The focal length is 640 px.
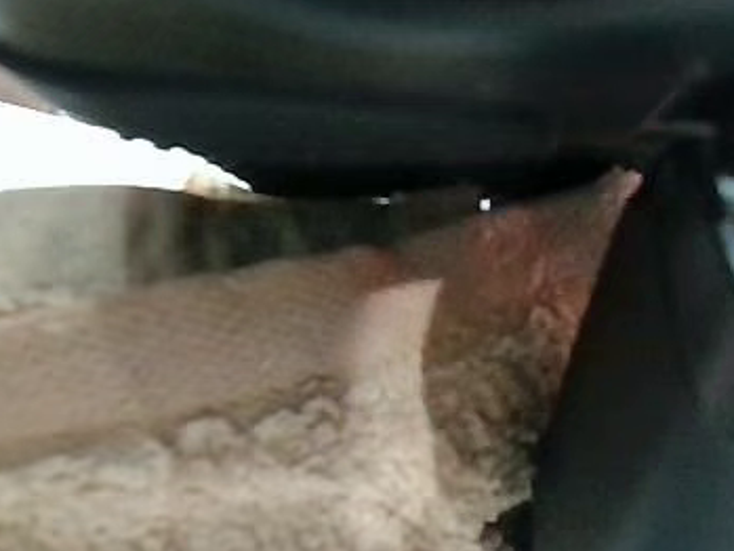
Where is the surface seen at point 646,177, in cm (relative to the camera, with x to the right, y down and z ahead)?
(2.8, -1.0, 6.1)

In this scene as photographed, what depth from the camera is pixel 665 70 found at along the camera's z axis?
0.164 feet

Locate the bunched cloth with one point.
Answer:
(99, 516)

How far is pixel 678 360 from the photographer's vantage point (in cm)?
5.1

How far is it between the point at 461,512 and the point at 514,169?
39mm

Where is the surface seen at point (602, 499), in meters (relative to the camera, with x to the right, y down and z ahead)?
(0.024, 0.023, 0.061)

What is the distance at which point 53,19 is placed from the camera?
0.06m

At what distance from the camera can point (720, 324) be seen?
1.85 inches

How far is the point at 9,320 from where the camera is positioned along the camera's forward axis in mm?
88

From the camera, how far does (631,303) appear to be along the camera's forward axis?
0.193ft

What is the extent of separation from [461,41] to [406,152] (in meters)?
0.02

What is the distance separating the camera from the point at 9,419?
89mm

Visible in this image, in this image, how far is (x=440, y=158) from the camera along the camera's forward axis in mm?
69

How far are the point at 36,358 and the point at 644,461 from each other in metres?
0.07

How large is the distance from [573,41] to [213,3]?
1.05 inches
